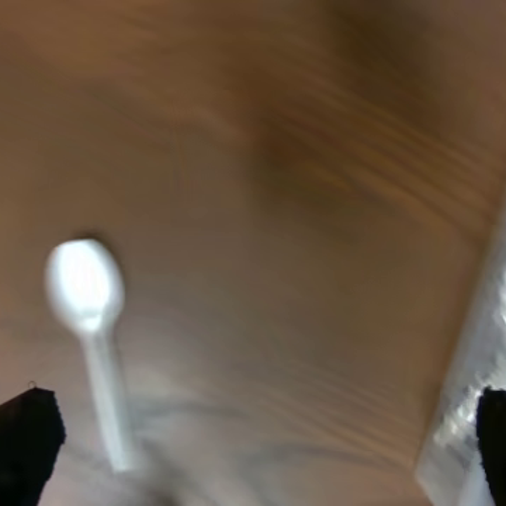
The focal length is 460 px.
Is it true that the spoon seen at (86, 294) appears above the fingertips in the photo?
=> Yes.
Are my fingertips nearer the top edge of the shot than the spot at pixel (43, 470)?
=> Yes.
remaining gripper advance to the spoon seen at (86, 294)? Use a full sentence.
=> In the pointing direction, the distance still to close between the jaws and the spoon seen at (86, 294) is 0.212 m.
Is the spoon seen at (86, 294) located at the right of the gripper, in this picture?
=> No.
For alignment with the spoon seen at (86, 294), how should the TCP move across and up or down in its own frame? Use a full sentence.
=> To line the gripper up with the spoon seen at (86, 294) in its own frame, it should move 0.131 m to the left and 0.100 m down.
